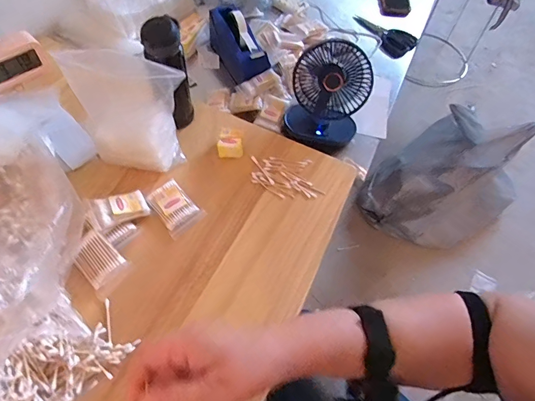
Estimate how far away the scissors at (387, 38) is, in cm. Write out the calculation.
Edge pixels: (353, 19), (418, 40)
Actual size across the line of sight ≈ 18.5 cm
Size in pixels = √((418 - 353)² + (40 - 19)²) = 68 px
Focal length ≈ 390 px
Depth = focal length · actual size / size in pixels = 390 · 18.5 / 68 = 106.1 cm
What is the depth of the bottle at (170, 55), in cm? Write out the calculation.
Edge pixels: (156, 16), (177, 129)
Actual size across the line of sight ≈ 19.9 cm
Size in pixels = √((177 - 156)² + (129 - 16)²) = 115 px
Depth = focal length · actual size / size in pixels = 390 · 19.9 / 115 = 67.5 cm
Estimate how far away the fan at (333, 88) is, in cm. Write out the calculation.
Edge pixels: (347, 40), (307, 145)
Actual size across the line of sight ≈ 22.5 cm
Size in pixels = √((347 - 307)² + (145 - 40)²) = 112 px
Depth = focal length · actual size / size in pixels = 390 · 22.5 / 112 = 78.3 cm
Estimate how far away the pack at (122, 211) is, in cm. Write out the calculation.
Edge pixels: (86, 218), (148, 206)
Actual size across the line of sight ≈ 10.1 cm
Size in pixels = √((148 - 86)² + (218 - 206)²) = 63 px
Depth = focal length · actual size / size in pixels = 390 · 10.1 / 63 = 62.5 cm
